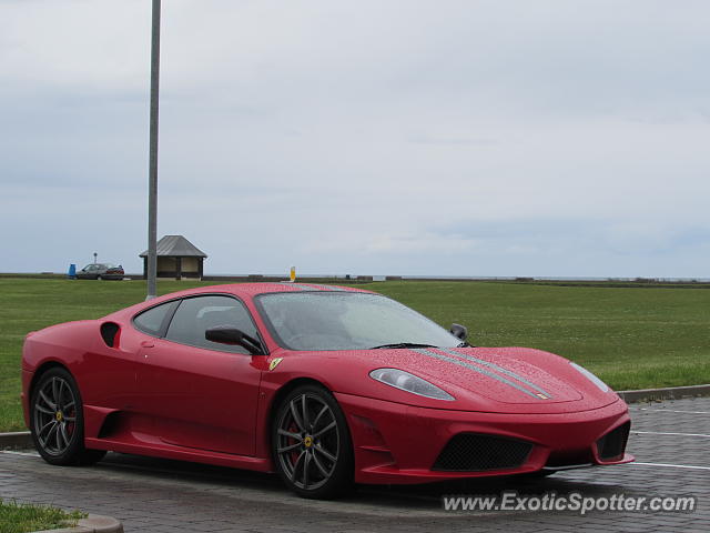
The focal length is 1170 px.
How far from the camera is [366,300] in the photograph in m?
8.82

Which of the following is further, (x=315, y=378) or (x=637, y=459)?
(x=637, y=459)

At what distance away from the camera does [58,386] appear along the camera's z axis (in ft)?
30.2

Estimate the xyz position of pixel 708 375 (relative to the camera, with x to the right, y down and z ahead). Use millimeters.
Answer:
(5201, 1608, 17188)

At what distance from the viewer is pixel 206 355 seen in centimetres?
815

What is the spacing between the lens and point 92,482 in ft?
27.1

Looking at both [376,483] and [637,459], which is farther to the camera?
[637,459]

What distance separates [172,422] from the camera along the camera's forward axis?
27.4ft

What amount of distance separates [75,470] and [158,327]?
1.28 m

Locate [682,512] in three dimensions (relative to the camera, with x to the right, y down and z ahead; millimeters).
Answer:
(1905, 1428, 6785)

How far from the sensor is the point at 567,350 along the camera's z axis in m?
25.4

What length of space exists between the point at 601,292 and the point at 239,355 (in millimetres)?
58788

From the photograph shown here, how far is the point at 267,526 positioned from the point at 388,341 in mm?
2047

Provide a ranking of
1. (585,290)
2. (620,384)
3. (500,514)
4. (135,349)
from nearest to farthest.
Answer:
(500,514), (135,349), (620,384), (585,290)

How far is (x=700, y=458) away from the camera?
9242 millimetres

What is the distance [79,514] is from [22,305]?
47.6 meters

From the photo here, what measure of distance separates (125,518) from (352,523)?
4.35 ft

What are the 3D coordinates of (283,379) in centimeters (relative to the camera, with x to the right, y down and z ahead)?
(-46, 73, 754)

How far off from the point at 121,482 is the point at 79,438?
0.83 meters

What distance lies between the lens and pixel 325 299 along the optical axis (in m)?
8.54

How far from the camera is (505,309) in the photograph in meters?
50.9

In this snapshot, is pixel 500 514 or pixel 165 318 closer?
pixel 500 514

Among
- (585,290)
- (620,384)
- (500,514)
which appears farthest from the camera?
(585,290)
